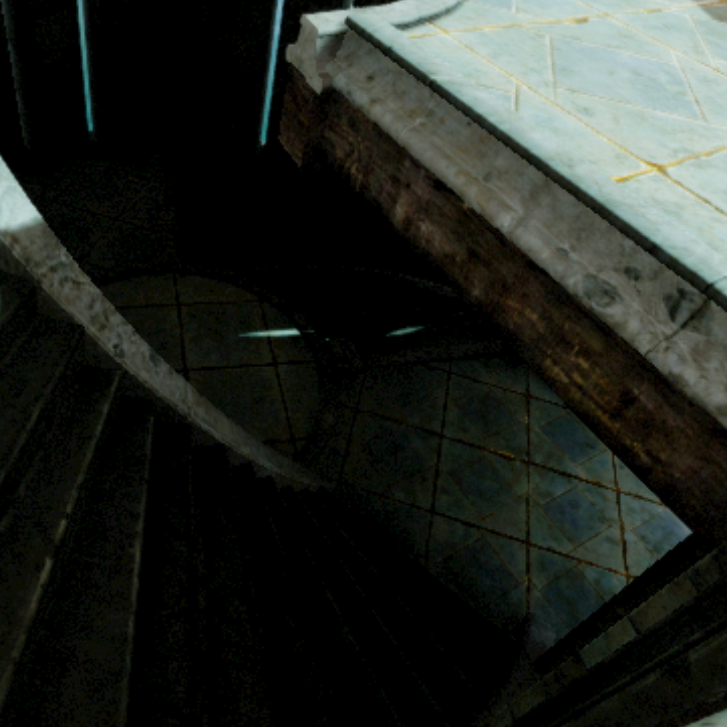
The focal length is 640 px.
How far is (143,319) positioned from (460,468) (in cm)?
388

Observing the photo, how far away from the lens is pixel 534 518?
680 cm

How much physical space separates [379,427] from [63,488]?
14.1 ft

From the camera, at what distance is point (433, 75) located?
2.47 metres

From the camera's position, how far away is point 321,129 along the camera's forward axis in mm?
3016

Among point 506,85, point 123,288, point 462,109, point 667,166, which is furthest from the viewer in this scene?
point 123,288

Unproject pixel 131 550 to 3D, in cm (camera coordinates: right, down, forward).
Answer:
(-117, 92, 322)

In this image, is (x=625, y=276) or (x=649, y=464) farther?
(x=649, y=464)

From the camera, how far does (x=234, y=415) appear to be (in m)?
6.71

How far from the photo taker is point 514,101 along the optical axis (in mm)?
2669

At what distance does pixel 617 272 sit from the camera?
2.09 m

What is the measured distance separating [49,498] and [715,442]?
2736 mm

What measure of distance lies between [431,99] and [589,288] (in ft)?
3.24

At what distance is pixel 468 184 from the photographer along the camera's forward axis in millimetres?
2346

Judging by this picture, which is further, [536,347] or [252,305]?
[252,305]

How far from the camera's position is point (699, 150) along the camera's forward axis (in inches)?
106

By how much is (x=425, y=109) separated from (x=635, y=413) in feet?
4.42

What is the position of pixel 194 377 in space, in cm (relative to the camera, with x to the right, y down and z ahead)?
(-187, 12, 690)

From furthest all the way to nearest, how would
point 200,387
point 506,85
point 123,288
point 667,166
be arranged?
point 123,288 > point 200,387 > point 506,85 > point 667,166

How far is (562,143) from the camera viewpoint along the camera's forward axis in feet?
8.19

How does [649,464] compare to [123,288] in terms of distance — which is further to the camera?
[123,288]

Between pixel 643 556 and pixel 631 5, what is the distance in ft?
16.6

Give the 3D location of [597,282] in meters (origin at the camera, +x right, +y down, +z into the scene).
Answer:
(0.71, -0.27, 2.09)
